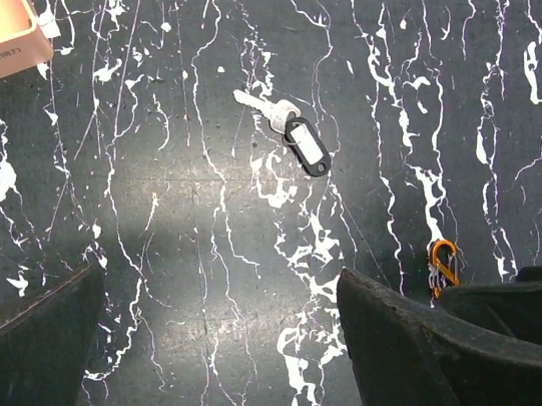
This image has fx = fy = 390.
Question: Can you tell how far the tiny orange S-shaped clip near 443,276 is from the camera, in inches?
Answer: 12.6 inches

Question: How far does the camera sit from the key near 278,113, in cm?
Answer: 29.3 centimetres

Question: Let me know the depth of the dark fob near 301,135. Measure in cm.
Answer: 29.2 centimetres

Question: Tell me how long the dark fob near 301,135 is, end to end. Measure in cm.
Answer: 4.8 centimetres

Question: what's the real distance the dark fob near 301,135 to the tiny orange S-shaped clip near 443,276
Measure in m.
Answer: 0.167 metres

